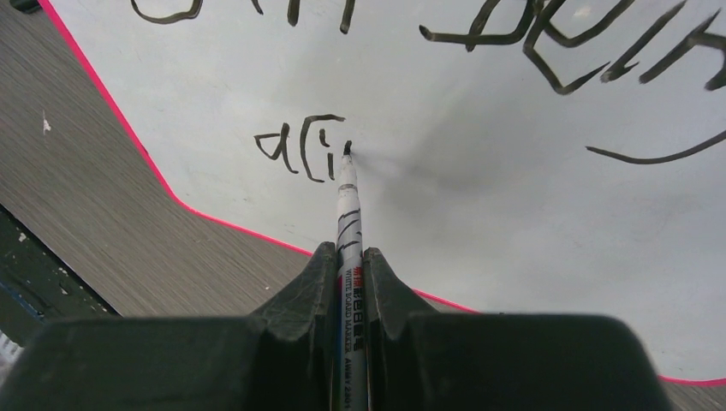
Of pixel [77, 286] and pixel [382, 169], the one in front from the camera's view is pixel [382, 169].
Of pixel [264, 261] and pixel [699, 124], the one sitting further away is pixel [264, 261].
Seen from the camera, pixel [350, 137] lies at a depth of 173 mm.
Measured in 3D, the distance from pixel [77, 286] to pixel [382, 169] is 362 mm.
The image puts pixel [586, 27] at a depth of 101 mm.
The distance between the camera and pixel [580, 211] comes out to 157 mm.
